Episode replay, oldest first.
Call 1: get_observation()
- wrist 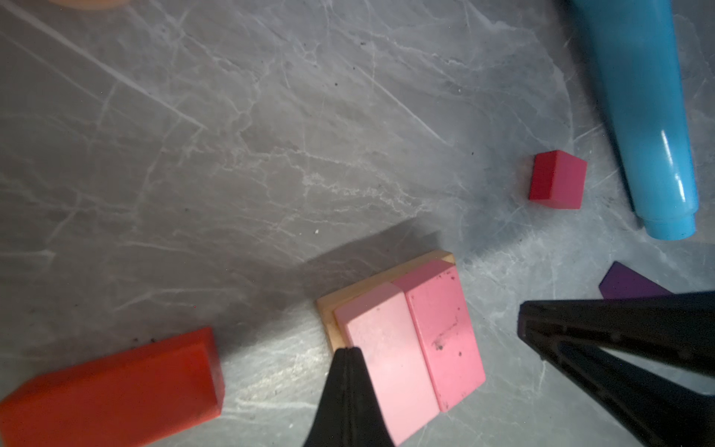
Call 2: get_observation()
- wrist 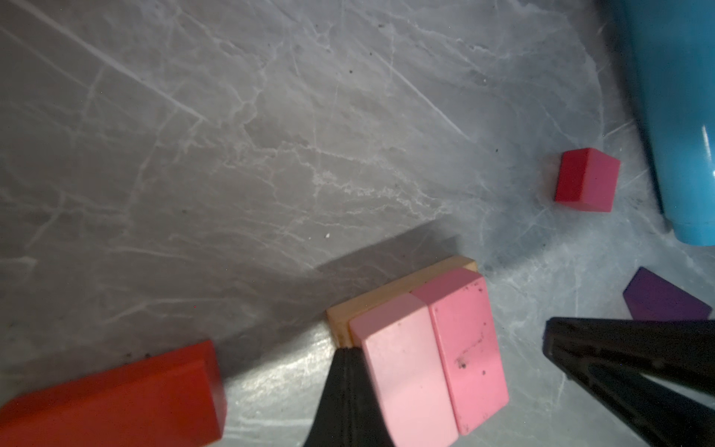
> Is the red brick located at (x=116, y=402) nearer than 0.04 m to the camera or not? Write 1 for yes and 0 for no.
0
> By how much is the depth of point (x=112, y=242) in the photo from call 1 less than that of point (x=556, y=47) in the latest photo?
0.05 m
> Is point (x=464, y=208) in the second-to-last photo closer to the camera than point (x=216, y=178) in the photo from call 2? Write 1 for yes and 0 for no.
0
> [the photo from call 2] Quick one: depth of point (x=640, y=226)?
approx. 0.19 m
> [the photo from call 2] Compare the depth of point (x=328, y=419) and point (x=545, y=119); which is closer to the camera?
point (x=328, y=419)
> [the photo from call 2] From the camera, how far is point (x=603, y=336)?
approx. 0.09 m
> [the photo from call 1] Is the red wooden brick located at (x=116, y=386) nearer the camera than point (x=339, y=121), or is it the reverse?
the red wooden brick located at (x=116, y=386)
